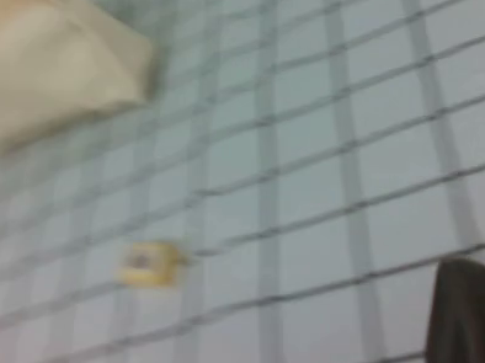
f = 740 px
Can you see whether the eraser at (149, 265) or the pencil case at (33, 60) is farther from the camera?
The pencil case
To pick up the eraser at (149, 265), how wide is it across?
2.7 centimeters
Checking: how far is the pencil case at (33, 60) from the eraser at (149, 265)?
19.8 centimeters
